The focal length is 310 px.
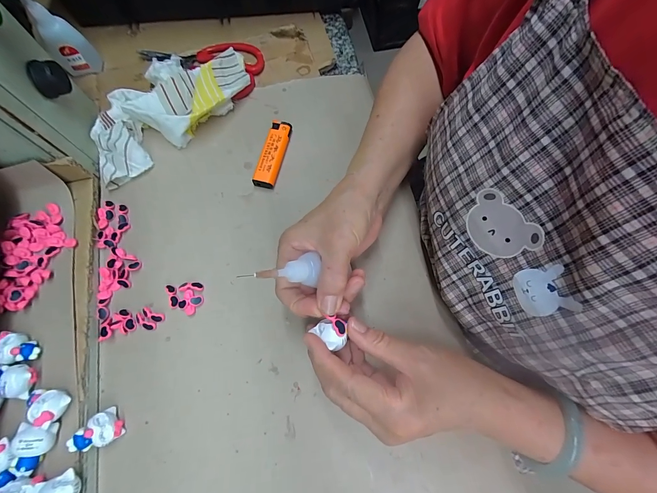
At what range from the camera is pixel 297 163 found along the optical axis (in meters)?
0.344

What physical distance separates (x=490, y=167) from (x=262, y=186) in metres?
0.223

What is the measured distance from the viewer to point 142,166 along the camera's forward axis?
1.112 feet

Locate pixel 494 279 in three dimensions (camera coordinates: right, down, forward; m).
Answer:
(0.124, 0.024, 0.231)

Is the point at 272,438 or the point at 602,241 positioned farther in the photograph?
the point at 272,438

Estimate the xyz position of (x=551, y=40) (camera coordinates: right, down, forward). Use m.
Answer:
(0.128, -0.118, 0.177)

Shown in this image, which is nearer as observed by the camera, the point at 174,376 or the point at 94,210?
the point at 174,376

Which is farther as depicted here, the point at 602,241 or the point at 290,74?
the point at 290,74

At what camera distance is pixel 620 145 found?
5.86 inches

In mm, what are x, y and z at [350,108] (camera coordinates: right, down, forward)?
(27, -169, 376)

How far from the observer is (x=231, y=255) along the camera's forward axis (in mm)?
316

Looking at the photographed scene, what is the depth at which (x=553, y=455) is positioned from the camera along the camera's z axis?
0.221m

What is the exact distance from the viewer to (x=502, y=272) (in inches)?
8.87

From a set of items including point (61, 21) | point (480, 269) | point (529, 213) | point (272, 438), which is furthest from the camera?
point (61, 21)

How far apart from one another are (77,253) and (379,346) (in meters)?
0.302

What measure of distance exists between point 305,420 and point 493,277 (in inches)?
7.65

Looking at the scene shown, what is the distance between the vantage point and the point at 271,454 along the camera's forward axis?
0.848 feet

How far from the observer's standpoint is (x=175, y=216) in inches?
12.93

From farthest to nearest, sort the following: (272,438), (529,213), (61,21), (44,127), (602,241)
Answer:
(61,21), (44,127), (272,438), (529,213), (602,241)

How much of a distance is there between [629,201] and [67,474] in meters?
0.405

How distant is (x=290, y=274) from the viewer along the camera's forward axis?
0.749 ft

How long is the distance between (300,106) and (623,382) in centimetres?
37.8

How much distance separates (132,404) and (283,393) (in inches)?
5.32
